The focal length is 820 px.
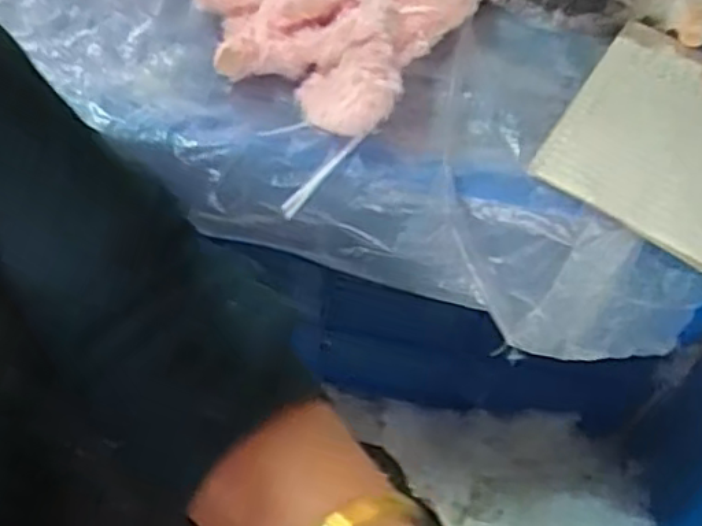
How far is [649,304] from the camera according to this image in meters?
0.602

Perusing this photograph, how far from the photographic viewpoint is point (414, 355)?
86.9 cm

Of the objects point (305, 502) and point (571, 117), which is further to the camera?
point (571, 117)

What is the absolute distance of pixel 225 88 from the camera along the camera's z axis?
0.637m

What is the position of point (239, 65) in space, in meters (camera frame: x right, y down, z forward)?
(-0.085, -0.151, 0.619)

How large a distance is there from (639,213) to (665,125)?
9.1 cm

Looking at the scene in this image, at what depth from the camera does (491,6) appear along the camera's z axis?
0.690 meters

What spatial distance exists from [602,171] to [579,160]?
0.062 ft

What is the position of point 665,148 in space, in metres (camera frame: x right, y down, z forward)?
(0.235, -0.086, 0.618)

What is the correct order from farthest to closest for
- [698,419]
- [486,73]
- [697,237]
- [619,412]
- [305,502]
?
[619,412] > [698,419] > [486,73] > [697,237] > [305,502]

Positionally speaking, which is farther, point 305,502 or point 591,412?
point 591,412

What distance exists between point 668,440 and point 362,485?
59.6cm

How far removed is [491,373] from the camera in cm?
85.6

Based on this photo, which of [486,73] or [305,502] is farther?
[486,73]

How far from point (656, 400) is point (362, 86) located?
46.3cm

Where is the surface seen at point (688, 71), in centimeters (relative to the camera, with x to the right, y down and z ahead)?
(27.3, -15.5, 66.7)

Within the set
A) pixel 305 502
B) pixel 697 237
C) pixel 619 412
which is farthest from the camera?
pixel 619 412

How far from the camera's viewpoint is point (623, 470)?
34.15 inches

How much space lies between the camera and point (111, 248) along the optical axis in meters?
0.334

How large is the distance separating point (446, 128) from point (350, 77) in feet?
0.294

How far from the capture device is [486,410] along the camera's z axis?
930mm

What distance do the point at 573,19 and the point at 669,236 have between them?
21.3 centimetres

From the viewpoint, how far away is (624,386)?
82.4cm
